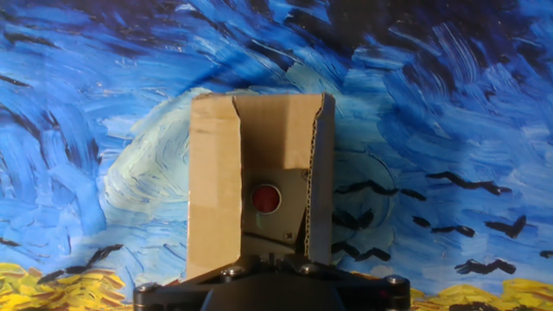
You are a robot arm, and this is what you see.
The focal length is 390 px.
<question>From the camera, how far is the point at (304, 107)?
A: 1077 mm
B: 2047 mm
C: 298 mm
D: 566 mm</question>
<answer>C</answer>
<question>I'd like to know the distance between the point at (69, 187) and the point at (74, 131).
A: 62 mm
B: 13 mm
C: 6 mm
D: 28 mm</question>
<answer>A</answer>
<question>In this picture, how far from the camera is the point at (397, 137)?
A: 429 mm
B: 756 mm
C: 243 mm</question>
<answer>A</answer>
<question>The point at (74, 131): less than 200 mm from camera?
A: No
B: Yes</question>
<answer>A</answer>
<question>Along the viewing direction, how far away is the point at (69, 187)?
A: 428 mm
B: 257 mm</question>
<answer>A</answer>
<question>What's the camera's distance to the point at (478, 180)?
A: 204 mm
B: 96 mm
C: 432 mm
D: 45 mm</question>
<answer>C</answer>
<question>How far away does the point at (366, 73) sit from the point where this was shot?
A: 423 mm
B: 246 mm</question>
<answer>A</answer>
<question>What's the depth to the point at (534, 248)?
A: 269 mm
B: 707 mm
C: 436 mm</question>
<answer>C</answer>
